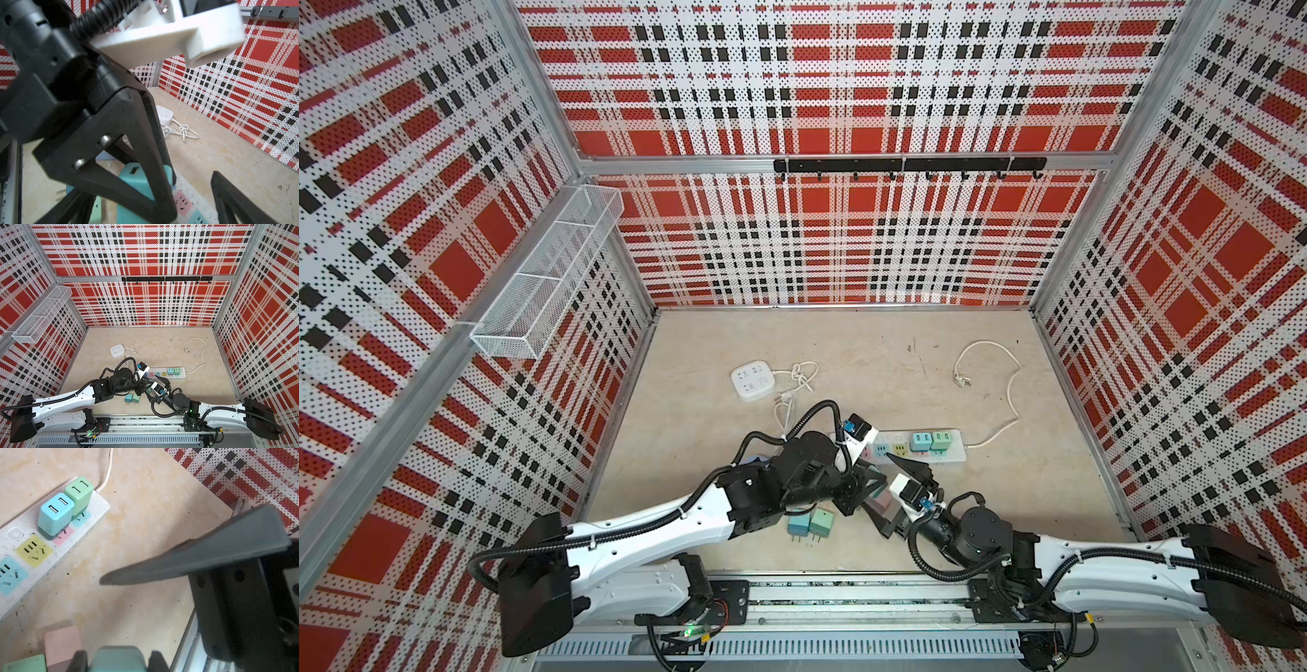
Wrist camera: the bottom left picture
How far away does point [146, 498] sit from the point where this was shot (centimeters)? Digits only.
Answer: 43.4
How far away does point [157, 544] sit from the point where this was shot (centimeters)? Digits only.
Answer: 39.4
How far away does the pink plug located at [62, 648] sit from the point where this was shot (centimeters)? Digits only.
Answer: 22.3
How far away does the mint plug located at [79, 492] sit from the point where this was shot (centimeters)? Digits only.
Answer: 26.0
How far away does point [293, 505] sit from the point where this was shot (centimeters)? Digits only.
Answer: 59.9
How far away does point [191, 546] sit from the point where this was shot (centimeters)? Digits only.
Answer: 9.2
